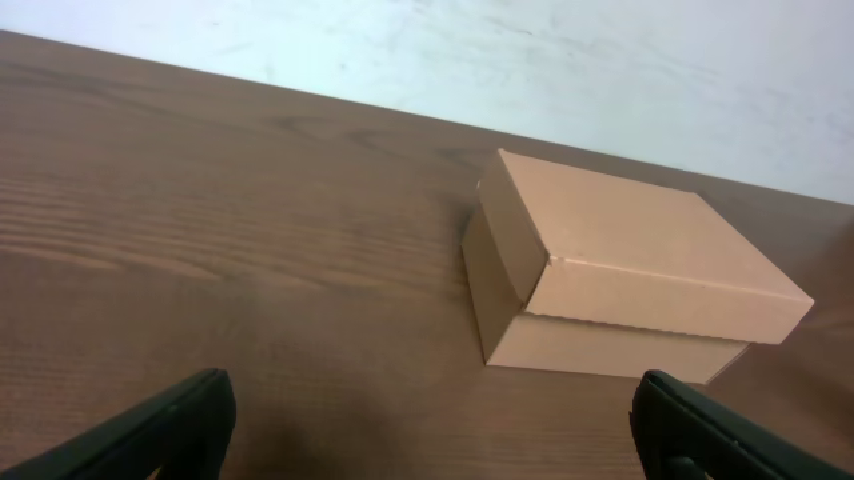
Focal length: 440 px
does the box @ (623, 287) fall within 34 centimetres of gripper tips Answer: yes
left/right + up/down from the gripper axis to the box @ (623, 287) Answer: 11.5 centimetres right, then 6.6 centimetres down
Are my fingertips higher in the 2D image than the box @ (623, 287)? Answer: no
